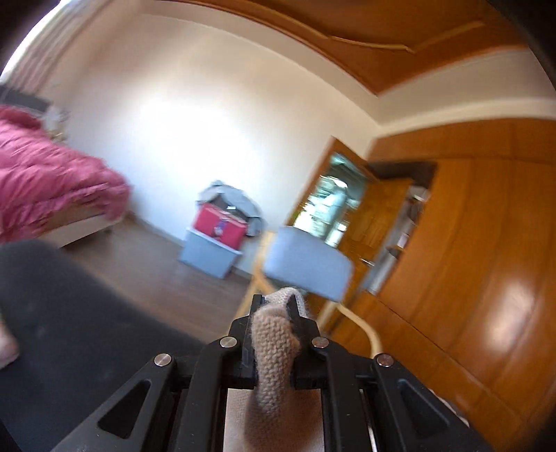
> Depth difference? the surface at (165, 75) vs. the surface at (100, 303). [meters] Format: JSON
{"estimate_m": 1.37}
> Could you estimate how far the surface at (324, 251) is from the camera? [meters] Format: JSON
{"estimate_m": 0.94}
> Is the surface at (217, 319) or is the surface at (160, 137) the farther one from the camera? Format: JSON
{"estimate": "surface at (160, 137)"}
> What's the camera depth reading for the surface at (264, 74)? [meters] Format: JSON
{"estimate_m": 1.99}
> Estimate the real-world distance between the surface at (160, 137) and the surface at (100, 303). [meters] Format: JSON
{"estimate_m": 2.26}
> Give the depth of the surface at (228, 272) relative to the camera. [meters] Format: JSON
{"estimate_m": 2.38}
